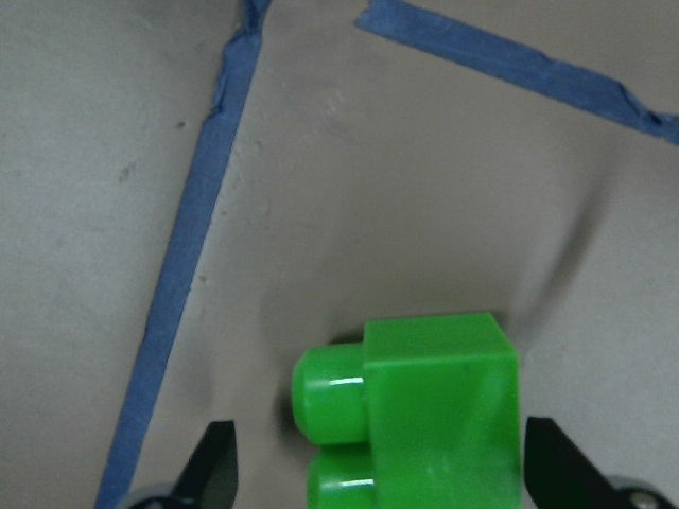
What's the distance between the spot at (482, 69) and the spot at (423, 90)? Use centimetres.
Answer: 1.6 cm.
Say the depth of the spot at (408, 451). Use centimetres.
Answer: 12.4 cm.
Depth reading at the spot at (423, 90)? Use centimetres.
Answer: 13.6 cm.
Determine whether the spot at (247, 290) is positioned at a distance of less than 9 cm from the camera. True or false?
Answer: False.
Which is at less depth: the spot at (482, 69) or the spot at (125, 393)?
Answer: The spot at (482, 69).
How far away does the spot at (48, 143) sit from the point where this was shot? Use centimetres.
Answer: 14.7 cm.
